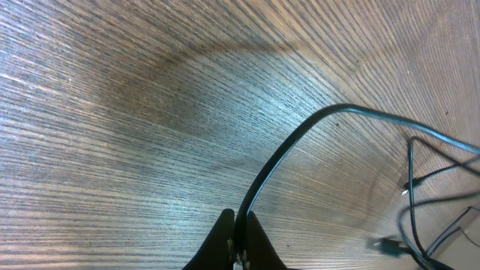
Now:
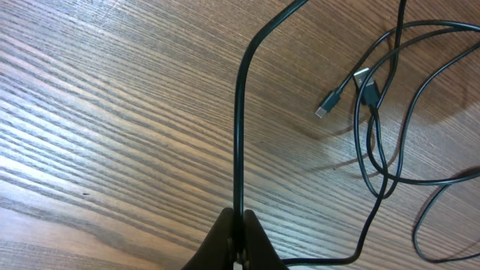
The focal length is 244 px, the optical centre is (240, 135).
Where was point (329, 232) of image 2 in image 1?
out of view
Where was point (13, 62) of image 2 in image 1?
out of view
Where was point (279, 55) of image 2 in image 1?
[252, 157]
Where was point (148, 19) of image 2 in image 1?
[22, 134]
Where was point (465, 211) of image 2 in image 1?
[375, 239]
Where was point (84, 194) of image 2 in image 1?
out of view
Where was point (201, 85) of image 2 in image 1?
[136, 210]
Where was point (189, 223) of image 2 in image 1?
out of view
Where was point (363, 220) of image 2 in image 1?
out of view
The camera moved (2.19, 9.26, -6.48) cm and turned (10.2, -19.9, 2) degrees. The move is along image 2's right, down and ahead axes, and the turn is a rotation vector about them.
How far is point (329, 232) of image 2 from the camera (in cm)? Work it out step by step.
Match in image 1: out of view, so can't triangulate
Depth: about 25.0 cm
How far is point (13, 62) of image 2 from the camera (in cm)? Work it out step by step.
Match in image 1: out of view, so can't triangulate
Depth: about 15.2 cm
